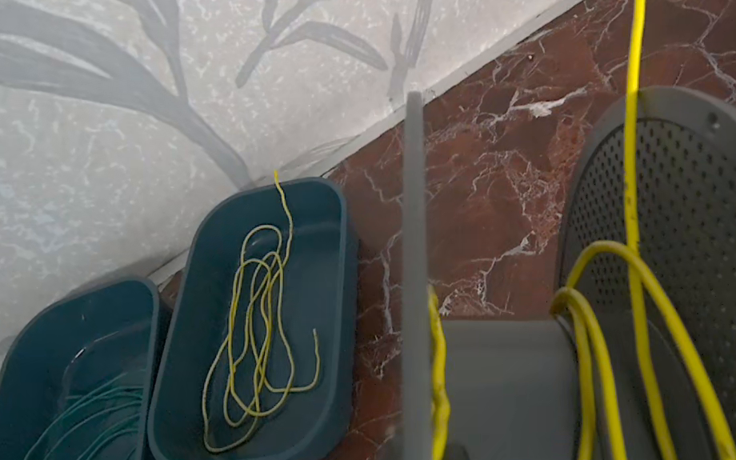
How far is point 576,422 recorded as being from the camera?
0.123m

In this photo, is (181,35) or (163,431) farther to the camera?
(181,35)

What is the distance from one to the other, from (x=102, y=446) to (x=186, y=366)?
119mm

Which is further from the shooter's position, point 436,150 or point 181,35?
point 436,150

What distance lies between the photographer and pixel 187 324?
52.2 cm

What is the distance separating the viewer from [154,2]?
48.5 centimetres

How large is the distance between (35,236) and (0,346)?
149 mm

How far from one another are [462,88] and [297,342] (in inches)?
12.77

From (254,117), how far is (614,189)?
49.9 centimetres

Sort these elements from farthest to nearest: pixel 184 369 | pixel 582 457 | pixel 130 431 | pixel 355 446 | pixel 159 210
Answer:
1. pixel 159 210
2. pixel 130 431
3. pixel 184 369
4. pixel 355 446
5. pixel 582 457

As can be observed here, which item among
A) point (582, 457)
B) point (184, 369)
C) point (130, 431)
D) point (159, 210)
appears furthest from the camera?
point (159, 210)

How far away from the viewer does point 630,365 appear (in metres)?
0.132

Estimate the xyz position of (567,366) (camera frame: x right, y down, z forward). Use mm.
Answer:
(50, 31, 132)

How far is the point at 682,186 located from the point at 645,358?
40 mm

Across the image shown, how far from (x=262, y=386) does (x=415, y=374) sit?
18.45 inches

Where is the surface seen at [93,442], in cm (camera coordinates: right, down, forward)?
(-25.0, 18.0, 55.5)

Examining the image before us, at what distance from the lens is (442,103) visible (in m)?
0.623

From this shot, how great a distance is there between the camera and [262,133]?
24.33 inches

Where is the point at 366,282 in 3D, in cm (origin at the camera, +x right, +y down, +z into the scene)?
(0.2, 4.5, 54.1)

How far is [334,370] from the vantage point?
43.4cm

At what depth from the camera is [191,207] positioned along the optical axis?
64.5 centimetres

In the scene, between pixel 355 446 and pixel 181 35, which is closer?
pixel 355 446

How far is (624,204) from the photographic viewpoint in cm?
14.9
